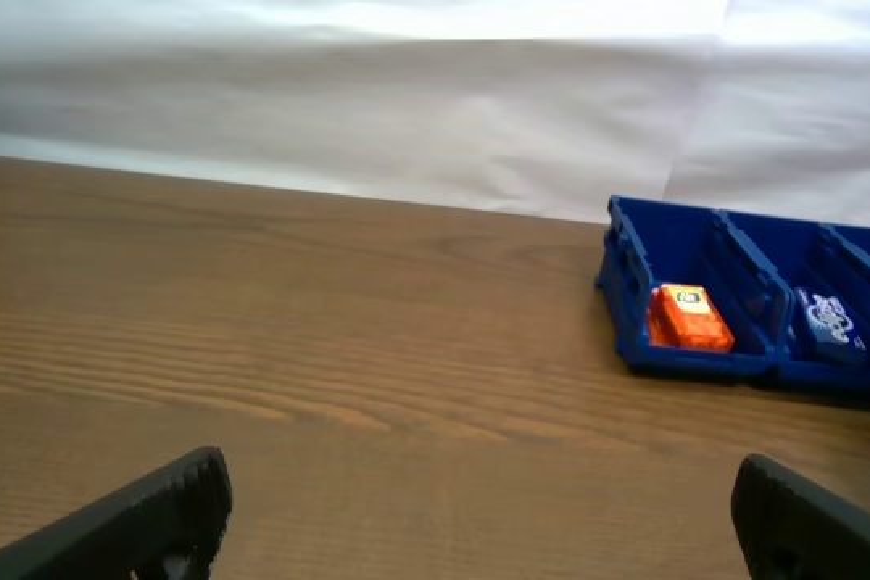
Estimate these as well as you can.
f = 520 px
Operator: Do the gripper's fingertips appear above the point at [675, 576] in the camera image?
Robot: Yes.
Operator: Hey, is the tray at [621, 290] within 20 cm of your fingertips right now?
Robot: No.
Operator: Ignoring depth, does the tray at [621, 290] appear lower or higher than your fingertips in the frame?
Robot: Higher.
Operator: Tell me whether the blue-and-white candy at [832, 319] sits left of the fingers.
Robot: No.
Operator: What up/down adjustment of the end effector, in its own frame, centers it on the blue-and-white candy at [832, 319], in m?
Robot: down: 0.116
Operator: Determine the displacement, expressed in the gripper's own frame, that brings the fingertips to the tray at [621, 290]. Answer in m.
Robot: right: 0.100 / down: 0.111 / forward: 0.308
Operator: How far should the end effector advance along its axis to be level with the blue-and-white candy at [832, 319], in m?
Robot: 0.280
